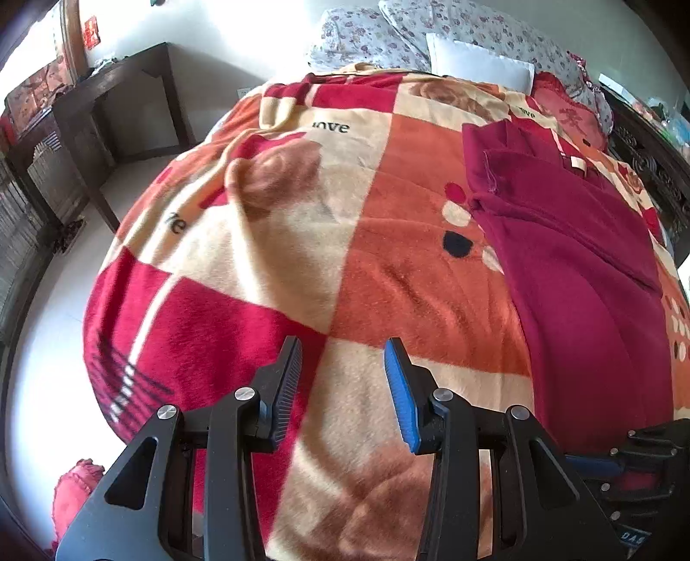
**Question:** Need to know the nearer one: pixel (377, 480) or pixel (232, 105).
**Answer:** I'd say pixel (377, 480).

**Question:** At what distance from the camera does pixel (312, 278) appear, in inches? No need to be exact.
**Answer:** Looks like 8 inches.

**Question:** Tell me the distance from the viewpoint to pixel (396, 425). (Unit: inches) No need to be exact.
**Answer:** Close to 6 inches.

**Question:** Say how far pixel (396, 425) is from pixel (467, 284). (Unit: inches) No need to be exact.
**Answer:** The distance is about 5 inches.

